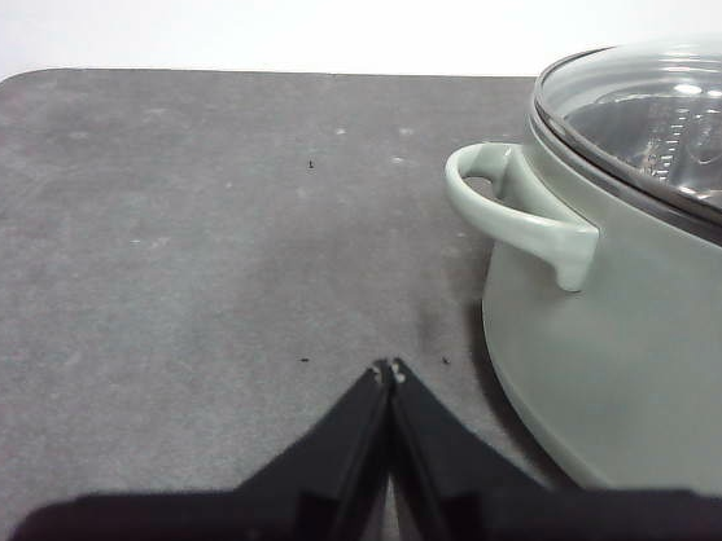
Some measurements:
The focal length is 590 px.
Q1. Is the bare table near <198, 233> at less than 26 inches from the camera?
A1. yes

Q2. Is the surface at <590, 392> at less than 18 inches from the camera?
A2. yes

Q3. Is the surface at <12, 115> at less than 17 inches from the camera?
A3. no

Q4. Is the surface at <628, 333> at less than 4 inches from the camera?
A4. no

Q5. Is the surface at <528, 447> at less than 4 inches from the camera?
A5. no

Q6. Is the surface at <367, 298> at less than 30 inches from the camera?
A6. yes

